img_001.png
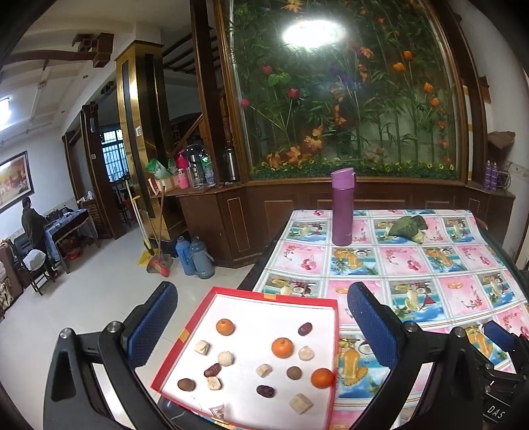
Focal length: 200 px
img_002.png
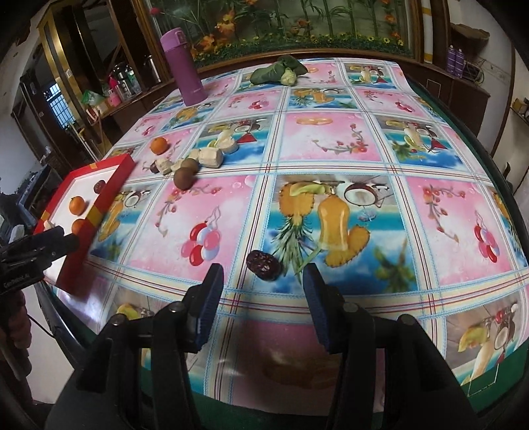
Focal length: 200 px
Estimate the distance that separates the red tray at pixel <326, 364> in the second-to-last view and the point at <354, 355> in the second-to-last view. around 52 millimeters
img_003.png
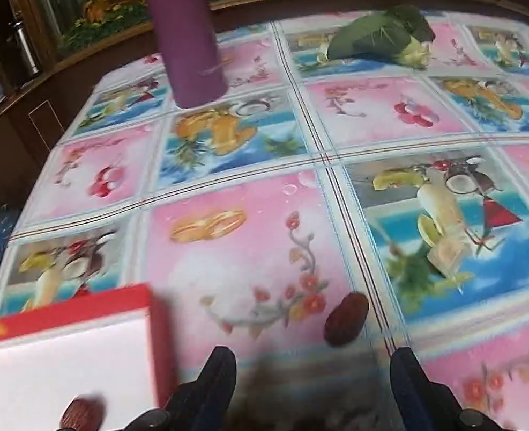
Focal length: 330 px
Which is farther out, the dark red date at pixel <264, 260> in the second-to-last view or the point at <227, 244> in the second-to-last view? the point at <227, 244> in the second-to-last view
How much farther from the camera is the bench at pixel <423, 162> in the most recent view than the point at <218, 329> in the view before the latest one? 101 millimeters
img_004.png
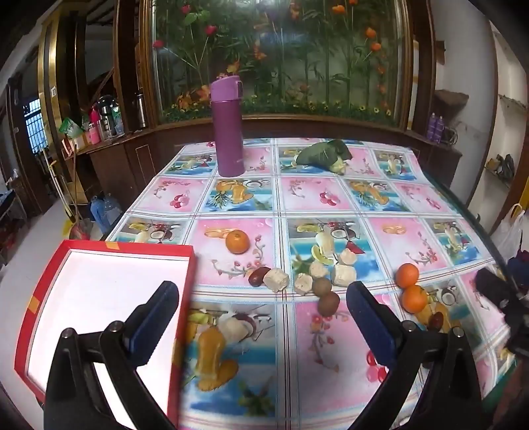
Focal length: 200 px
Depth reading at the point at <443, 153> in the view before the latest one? around 233 millimeters
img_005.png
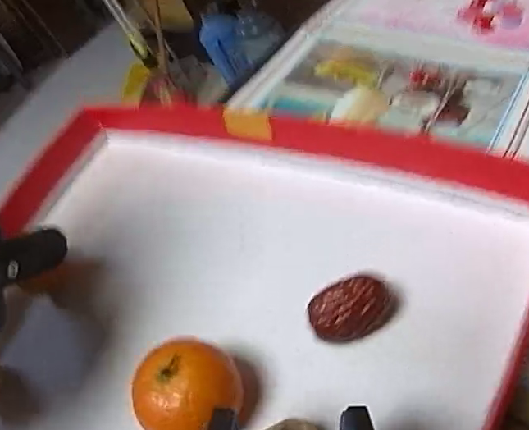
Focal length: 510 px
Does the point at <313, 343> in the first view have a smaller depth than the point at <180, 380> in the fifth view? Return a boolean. false
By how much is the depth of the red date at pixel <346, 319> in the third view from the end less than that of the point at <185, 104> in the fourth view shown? 1003 millimeters
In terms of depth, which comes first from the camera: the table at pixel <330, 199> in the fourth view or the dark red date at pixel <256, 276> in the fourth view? the dark red date
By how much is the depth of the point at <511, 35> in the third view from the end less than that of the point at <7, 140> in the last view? 2520 millimeters
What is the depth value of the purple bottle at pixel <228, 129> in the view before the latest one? around 388 millimeters
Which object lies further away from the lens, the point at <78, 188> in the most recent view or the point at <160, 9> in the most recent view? the point at <160, 9> in the most recent view
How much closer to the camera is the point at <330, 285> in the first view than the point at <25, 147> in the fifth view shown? 2227 millimeters
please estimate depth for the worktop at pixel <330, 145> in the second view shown around 232 millimeters
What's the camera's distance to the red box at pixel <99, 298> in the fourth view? around 193 millimeters
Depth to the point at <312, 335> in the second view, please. around 113 millimeters
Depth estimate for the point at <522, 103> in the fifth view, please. around 208 millimeters
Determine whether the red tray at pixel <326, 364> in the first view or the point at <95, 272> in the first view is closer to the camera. the red tray at pixel <326, 364> in the first view
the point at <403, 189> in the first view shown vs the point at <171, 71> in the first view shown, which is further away the point at <171, 71> in the first view shown
